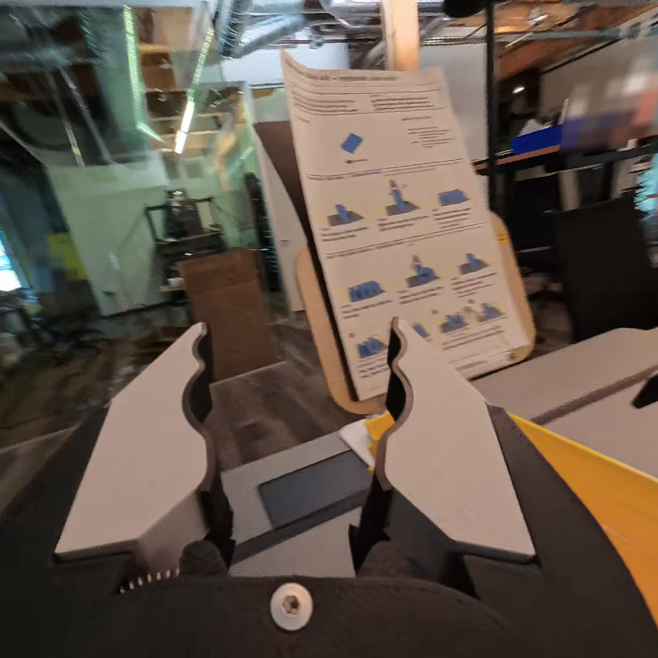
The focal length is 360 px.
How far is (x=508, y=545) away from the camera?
0.200 ft

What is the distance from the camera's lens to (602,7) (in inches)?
212.97

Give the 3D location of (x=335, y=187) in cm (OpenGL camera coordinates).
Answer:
(0.5, 18.0, -48.8)

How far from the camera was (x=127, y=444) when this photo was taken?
0.075m

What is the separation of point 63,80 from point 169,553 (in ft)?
18.175

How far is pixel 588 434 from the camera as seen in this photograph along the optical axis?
0.559m

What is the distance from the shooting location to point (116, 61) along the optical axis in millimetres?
3532

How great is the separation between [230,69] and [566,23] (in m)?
4.852

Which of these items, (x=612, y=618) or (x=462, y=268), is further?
(x=462, y=268)

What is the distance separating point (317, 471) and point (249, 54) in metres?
4.127

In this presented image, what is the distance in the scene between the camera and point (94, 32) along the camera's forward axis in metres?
3.080

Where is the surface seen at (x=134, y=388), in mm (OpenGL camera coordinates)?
(-52, -16, -92)

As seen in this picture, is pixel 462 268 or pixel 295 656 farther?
pixel 462 268

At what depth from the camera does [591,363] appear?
0.782 metres

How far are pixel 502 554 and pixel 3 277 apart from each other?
20.119ft

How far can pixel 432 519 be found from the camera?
6.4cm

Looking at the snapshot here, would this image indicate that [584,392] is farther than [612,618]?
Yes
